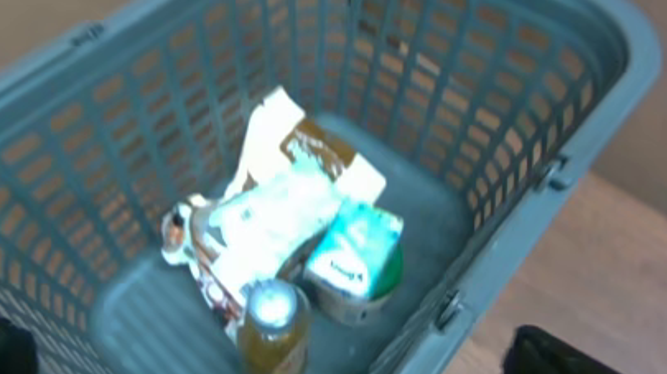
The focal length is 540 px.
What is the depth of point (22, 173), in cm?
37.6
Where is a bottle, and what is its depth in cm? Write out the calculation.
Pixel: (274, 331)
Opposite edges: (237, 337), (306, 342)
Size in pixels = √((306 - 237)² + (342 - 337)²) = 69 px
Actual size ≈ 4.6 cm
Distance = focal length · actual size / size in pixels = 540 · 4.6 / 69 = 36.0 cm
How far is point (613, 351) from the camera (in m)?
0.50
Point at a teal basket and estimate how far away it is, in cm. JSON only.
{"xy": [457, 53], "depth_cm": 45.6}
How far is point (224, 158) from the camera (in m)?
0.55
